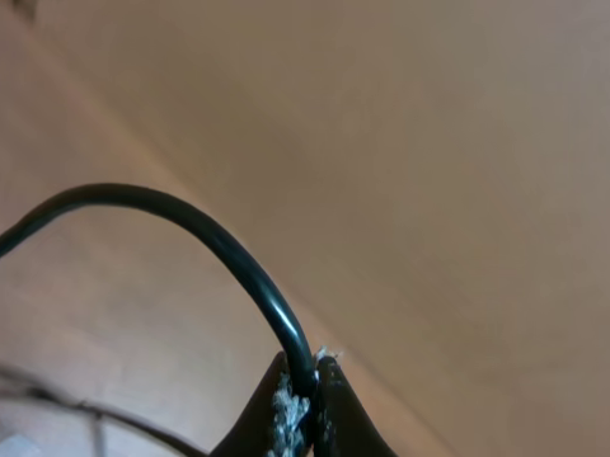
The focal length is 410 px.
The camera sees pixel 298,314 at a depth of 678 mm.
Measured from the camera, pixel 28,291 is 461 mm away.
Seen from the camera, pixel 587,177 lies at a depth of 394 mm.
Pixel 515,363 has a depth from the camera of 585 mm.
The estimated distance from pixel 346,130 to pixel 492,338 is 359 mm.
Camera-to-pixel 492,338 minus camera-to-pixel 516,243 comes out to 106 mm.
